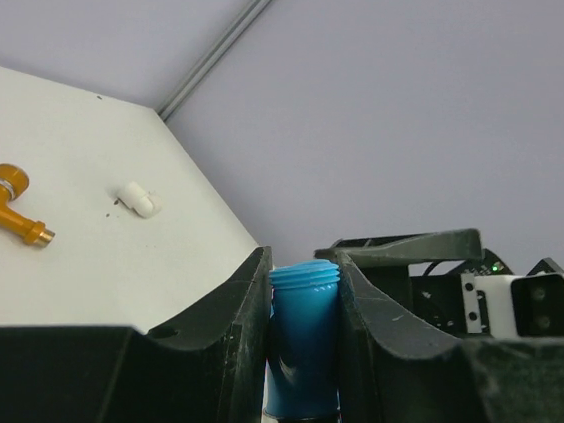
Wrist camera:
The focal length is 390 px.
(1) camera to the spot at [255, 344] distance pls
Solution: Depth: 99 millimeters.
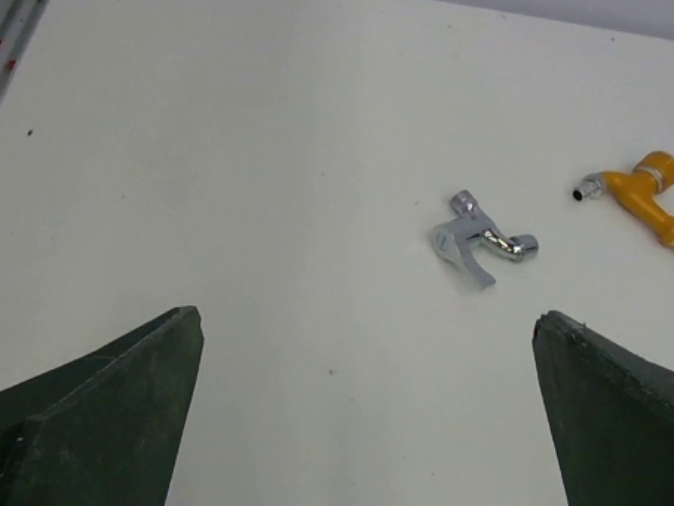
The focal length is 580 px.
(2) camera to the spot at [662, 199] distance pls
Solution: Depth: 566 millimeters.
